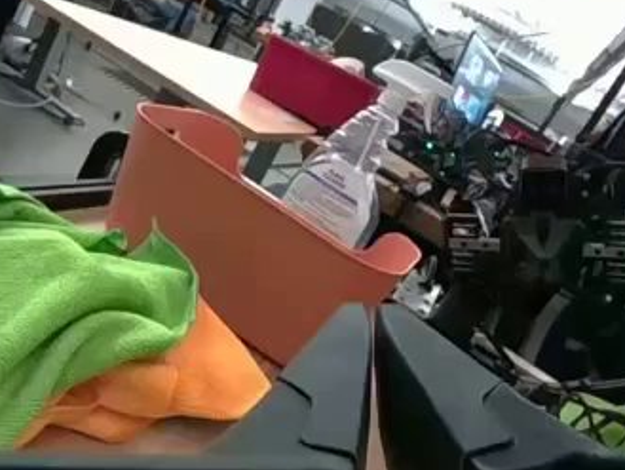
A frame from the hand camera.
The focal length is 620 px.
Looking at the surface at (413, 196) and the surface at (253, 444), the camera sits closer to the surface at (253, 444).
The surface at (137, 314) has a depth from the camera of 13.3 inches.
In this photo, of the surface at (390, 206) and the surface at (82, 362), the one closer to the camera is the surface at (82, 362).
From the lens, the surface at (422, 301) is about 32.3 inches away.
The surface at (137, 314) lies at a distance from the surface at (306, 185) of about 15.6 inches.
Seen from the camera, the surface at (306, 185) lies at a depth of 27.9 inches.
